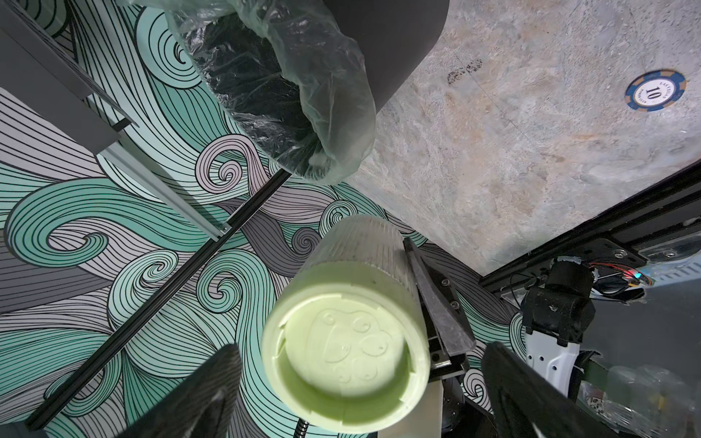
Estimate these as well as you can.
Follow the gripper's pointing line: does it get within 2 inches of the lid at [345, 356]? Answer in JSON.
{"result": true}

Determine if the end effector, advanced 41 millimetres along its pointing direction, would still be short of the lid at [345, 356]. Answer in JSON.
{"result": false}

